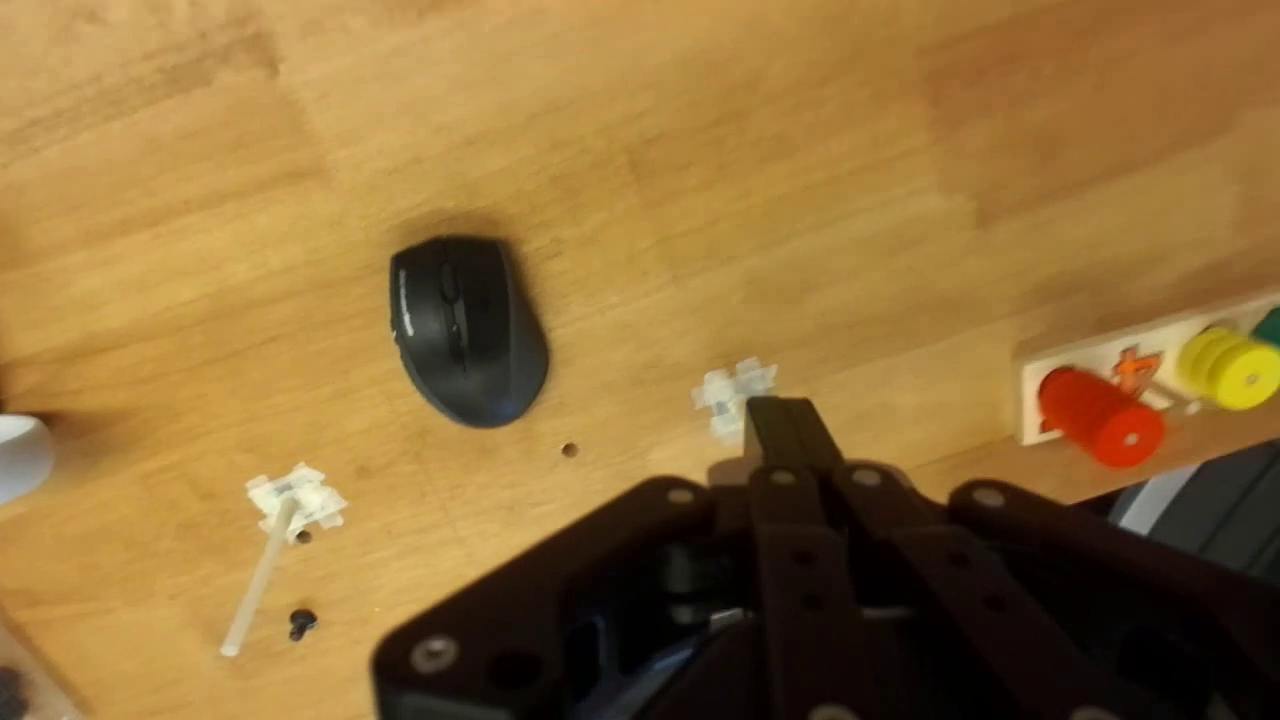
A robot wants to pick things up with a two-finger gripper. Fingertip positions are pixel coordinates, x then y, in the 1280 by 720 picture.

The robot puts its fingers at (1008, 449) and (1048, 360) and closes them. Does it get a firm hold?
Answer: No

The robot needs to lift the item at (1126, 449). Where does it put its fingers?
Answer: [[1075, 456], [1092, 365]]

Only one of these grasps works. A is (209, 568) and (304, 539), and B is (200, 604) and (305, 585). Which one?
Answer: B

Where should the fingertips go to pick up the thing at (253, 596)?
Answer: [[222, 593], [280, 585]]

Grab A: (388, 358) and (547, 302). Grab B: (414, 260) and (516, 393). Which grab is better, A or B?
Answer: A

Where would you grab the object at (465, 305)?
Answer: [[389, 360], [550, 306]]

